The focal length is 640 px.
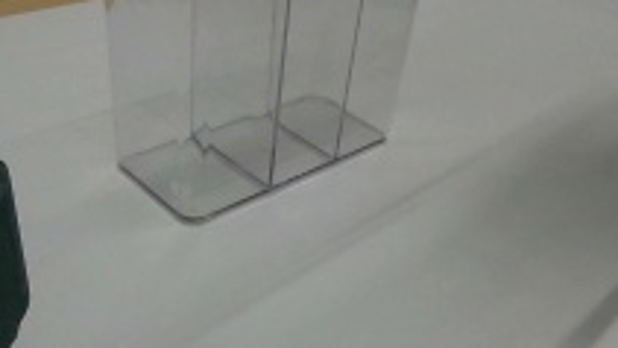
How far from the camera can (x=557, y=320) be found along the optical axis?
234mm

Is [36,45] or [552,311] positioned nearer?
[552,311]

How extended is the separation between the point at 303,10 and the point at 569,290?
15.0 cm

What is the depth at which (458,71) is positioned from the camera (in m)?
0.421

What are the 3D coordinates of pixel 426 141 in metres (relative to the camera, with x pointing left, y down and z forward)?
(-0.061, -0.017, 0.339)

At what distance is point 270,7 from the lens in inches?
9.07

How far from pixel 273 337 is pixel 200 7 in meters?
0.114

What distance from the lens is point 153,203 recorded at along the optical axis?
26.7 cm

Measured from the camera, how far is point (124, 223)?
0.254m

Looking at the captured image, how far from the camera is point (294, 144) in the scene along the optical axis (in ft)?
0.912

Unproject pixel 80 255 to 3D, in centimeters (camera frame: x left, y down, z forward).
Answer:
(8.6, 3.1, 23.5)

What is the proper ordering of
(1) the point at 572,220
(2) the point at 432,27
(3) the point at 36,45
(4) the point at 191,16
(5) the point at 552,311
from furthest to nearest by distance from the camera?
1. (2) the point at 432,27
2. (3) the point at 36,45
3. (1) the point at 572,220
4. (5) the point at 552,311
5. (4) the point at 191,16

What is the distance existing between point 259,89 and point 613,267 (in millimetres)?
163

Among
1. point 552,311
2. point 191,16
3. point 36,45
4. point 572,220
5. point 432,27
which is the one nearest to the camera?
point 191,16

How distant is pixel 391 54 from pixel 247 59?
8.7 centimetres

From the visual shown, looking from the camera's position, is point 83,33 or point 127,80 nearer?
point 127,80

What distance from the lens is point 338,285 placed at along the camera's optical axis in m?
0.237

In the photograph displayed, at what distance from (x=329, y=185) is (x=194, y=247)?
0.075 metres

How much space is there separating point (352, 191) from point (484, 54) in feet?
0.695

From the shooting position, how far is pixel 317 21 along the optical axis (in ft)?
0.817

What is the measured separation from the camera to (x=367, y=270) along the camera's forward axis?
0.247 m

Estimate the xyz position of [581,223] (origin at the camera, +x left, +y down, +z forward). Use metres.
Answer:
(-0.123, 0.023, 0.290)

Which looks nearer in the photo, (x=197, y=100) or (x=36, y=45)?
(x=197, y=100)
